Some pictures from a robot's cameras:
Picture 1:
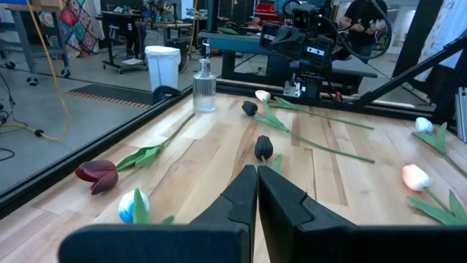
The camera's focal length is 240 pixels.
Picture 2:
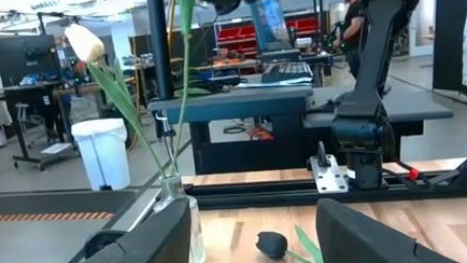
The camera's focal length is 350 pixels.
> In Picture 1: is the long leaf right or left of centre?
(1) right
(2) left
(1)
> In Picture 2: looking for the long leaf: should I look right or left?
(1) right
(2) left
(1)
